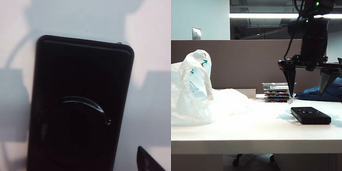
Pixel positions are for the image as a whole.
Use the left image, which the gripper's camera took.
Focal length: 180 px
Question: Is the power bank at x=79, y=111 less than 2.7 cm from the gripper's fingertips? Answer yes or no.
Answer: no

